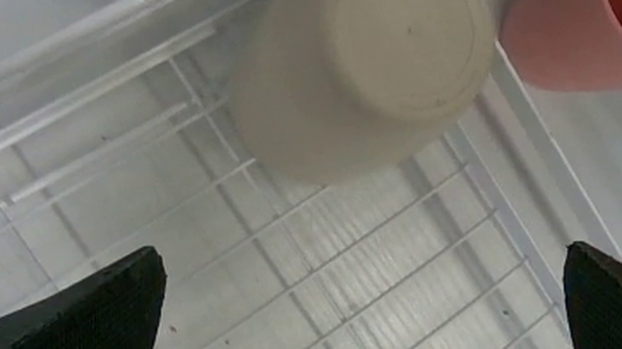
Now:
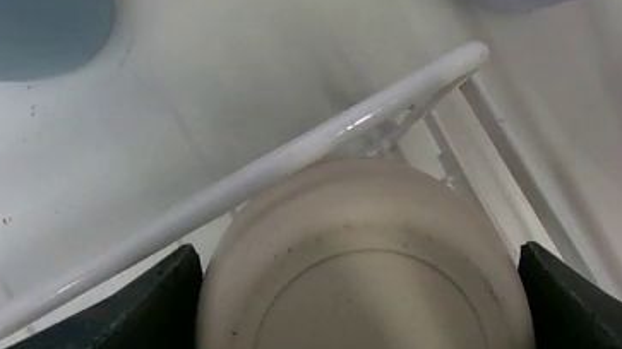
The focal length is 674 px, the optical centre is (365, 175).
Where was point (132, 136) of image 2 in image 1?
[107, 0]
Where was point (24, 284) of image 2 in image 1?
[16, 122]
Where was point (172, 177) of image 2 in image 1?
[142, 33]
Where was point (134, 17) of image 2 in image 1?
out of view
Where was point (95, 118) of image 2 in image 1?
out of view
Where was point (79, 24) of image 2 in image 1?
out of view
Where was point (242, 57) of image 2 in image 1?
out of view
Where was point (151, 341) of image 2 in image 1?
on the gripper
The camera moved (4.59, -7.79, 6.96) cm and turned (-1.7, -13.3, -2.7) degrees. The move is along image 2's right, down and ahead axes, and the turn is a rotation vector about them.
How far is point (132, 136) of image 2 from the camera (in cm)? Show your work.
Same point in image 1: (107, 0)
Lens distortion: small
With the camera's turn undone = (107, 0) rotated by (1.7, 13.3, 2.7) degrees = (282, -19)
Shift in y = -19 − 136 = -155 px
Pixels from centre = -19 − 175 = -194 px
Depth = (focal length × move down − pixels from centre × move ahead) / shift = (674 × (-7.79) − (-194) × 6.96) / (-155) = (-5250.46 − (-1350.24)) / (-155) = -3900.22 / (-155) = 25.2 cm
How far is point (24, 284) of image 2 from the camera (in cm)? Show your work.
Same point in image 1: (16, 122)
Lens distortion: small
With the camera's turn undone = (16, 122) rotated by (1.7, 13.3, 2.7) degrees = (198, 96)
Shift in y = 96 − 284 = -188 px
Pixels from centre = 96 − 175 = -79 px
Depth = (focal length × move down − pixels from centre × move ahead) / shift = (674 × (-7.79) − (-79) × 6.96) / (-188) = (-5250.46 − (-549.84)) / (-188) = -4700.62 / (-188) = 25.0 cm
